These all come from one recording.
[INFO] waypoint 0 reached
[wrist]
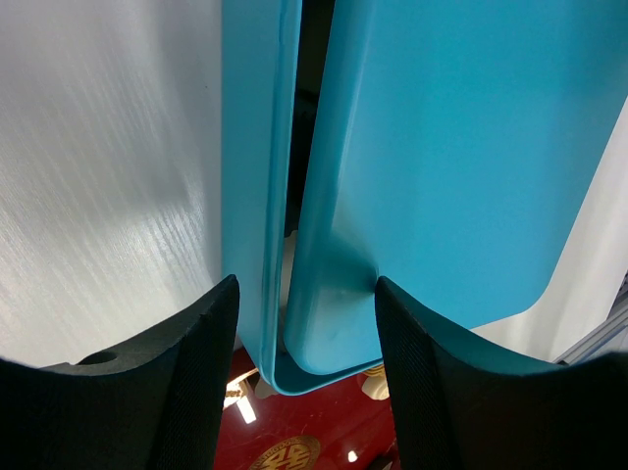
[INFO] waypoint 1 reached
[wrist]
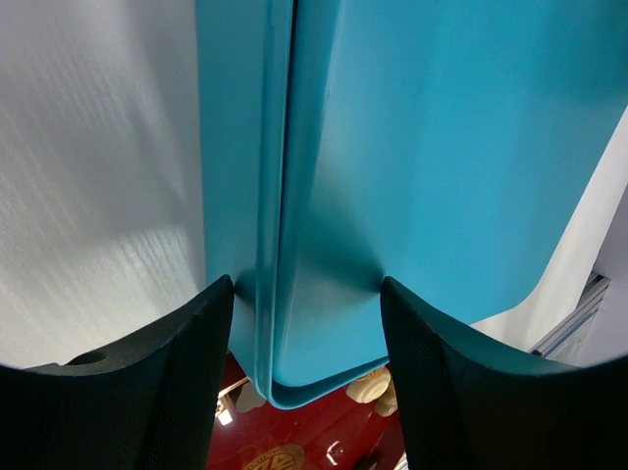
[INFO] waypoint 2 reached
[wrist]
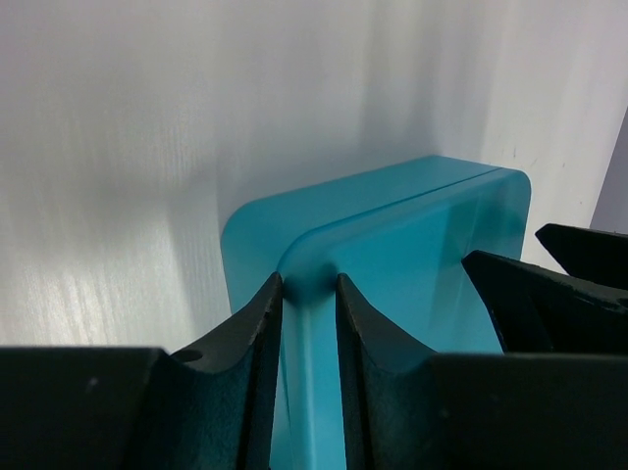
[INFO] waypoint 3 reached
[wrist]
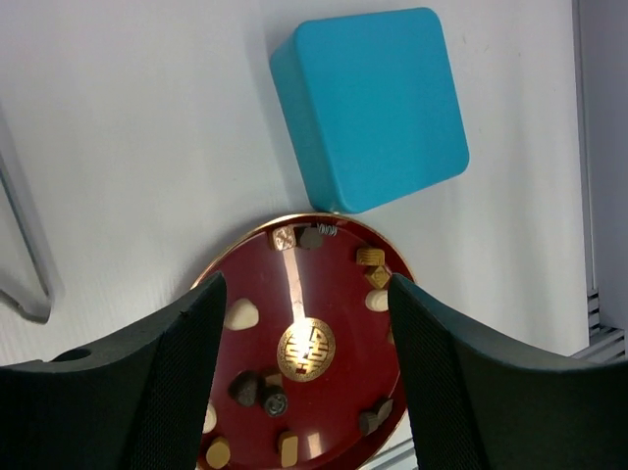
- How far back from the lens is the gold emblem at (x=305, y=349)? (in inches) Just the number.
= 16.7
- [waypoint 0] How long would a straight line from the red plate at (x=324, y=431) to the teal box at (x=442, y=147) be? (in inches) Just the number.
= 10.5
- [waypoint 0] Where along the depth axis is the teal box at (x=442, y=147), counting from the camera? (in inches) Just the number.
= 5.2
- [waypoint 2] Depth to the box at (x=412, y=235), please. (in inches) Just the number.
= 6.7
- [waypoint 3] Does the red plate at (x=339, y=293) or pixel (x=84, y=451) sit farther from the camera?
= red plate at (x=339, y=293)
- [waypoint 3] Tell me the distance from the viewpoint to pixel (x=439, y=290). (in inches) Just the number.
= 20.2
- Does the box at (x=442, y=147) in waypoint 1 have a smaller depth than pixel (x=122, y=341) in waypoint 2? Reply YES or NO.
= YES
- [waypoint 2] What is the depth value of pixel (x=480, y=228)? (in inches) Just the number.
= 8.2
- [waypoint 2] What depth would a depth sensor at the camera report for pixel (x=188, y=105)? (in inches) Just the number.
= 6.3
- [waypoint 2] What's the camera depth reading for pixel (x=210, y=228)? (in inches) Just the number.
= 7.2
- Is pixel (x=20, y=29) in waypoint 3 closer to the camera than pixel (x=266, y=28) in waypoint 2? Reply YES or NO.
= NO
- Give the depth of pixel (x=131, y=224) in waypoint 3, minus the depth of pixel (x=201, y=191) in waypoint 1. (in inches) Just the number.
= 7.2
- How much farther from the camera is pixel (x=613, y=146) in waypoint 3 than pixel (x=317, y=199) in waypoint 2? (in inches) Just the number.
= 19.5
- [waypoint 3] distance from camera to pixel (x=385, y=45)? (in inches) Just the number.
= 15.0
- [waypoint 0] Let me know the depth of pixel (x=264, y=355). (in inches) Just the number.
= 5.7
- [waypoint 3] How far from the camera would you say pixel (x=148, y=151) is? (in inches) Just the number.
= 13.7
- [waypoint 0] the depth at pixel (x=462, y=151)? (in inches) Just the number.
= 5.5
